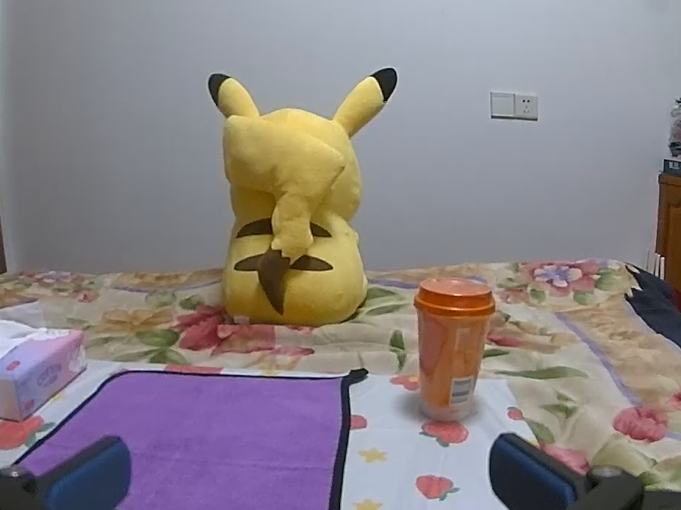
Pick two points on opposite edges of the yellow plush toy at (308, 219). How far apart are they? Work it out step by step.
Real size ≈ 35.3 cm
Opposite edges: (304, 111), (312, 324)
Size in the image = √((312 - 304)² + (324 - 111)²) = 213 px
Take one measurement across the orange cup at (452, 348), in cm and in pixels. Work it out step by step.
Real size ≈ 6.4 cm
Opposite edges: (419, 348), (483, 348)
Size in the image = 483 - 419 = 64 px
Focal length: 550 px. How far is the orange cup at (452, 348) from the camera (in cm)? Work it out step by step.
Distance from the camera = focal length × real size / size in the image = 550 × 6.4 / 64 = 55.0 cm
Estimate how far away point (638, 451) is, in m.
0.473
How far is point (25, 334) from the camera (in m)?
0.598
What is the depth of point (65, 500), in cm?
9.5
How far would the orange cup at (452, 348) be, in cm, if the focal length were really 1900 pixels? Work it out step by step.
Distance from the camera = focal length × real size / size in the image = 1900 × 6.4 / 64 = 190.0 cm
